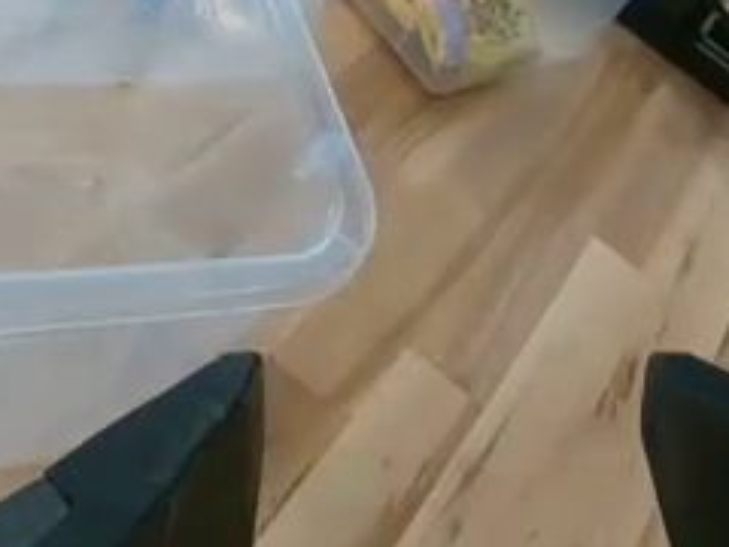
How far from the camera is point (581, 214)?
1.793ft

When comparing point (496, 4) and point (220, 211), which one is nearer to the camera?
point (220, 211)

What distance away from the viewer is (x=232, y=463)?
0.294ft

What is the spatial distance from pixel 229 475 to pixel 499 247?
42.8 centimetres

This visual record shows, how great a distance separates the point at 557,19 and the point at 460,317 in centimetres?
20.6

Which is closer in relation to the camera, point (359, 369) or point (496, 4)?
point (359, 369)

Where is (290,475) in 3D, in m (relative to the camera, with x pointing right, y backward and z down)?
(-0.029, -0.391, 0.079)

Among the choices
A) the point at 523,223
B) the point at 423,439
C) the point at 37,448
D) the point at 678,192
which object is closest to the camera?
the point at 37,448

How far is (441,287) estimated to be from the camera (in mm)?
478

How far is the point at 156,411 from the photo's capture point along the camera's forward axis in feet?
0.288

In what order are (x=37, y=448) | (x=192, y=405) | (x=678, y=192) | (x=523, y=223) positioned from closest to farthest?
(x=192, y=405)
(x=37, y=448)
(x=523, y=223)
(x=678, y=192)

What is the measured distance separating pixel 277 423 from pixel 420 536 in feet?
0.238

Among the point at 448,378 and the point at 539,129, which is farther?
the point at 539,129

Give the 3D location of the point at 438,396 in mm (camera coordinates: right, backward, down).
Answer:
(33, -441, 54)

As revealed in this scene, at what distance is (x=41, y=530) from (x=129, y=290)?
179mm

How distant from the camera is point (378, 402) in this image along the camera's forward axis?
16.78 inches

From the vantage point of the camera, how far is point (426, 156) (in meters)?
0.525

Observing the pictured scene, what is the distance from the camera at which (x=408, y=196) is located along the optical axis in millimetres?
503

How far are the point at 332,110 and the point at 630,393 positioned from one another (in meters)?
0.255

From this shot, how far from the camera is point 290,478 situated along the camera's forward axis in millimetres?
390

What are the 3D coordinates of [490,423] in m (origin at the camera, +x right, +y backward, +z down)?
(0.057, -0.443, 0.067)

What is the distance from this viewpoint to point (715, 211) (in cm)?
59.6

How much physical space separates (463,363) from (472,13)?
0.209m
